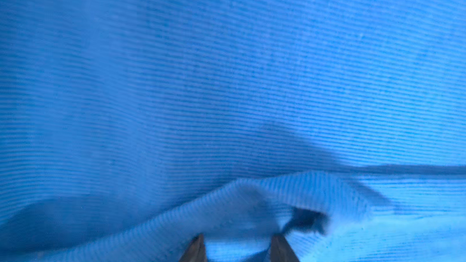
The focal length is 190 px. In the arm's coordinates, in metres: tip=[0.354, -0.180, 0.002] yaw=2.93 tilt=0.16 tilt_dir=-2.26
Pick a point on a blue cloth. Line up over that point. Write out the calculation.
Blue cloth: at (238, 103)
Spot straight below the gripper: (239, 248)
Gap right in the picture ≈ 0.000 m
Gap up in the picture ≈ 0.066 m
Picture right, in the arm's axes = (cos(yaw), sin(yaw)) = (cos(2.93), sin(2.93)) = (-0.978, 0.210)
Picture up, in the arm's axes = (-sin(yaw), cos(yaw)) = (-0.210, -0.978)
Move = gap right · picture right + gap up · picture up = 0.000 · (-0.978, 0.210) + 0.066 · (-0.210, -0.978) = (-0.014, -0.065) m
New position = tip + move = (0.354, -0.180) + (-0.014, -0.065) = (0.340, -0.245) m
Length of the move = √((-0.014)² + (-0.065)²) = 0.066 m
Already lined up (within 0.02 m)? 0.066 ≥ 0.02, so no
